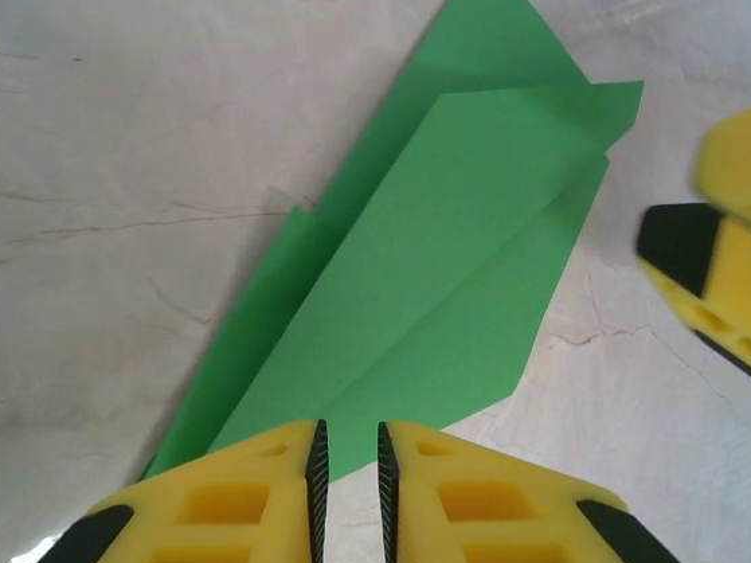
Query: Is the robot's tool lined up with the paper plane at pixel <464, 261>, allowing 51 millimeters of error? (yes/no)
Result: yes
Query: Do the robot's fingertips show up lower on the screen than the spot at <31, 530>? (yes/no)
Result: no
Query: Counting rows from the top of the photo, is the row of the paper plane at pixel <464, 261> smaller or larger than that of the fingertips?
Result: smaller
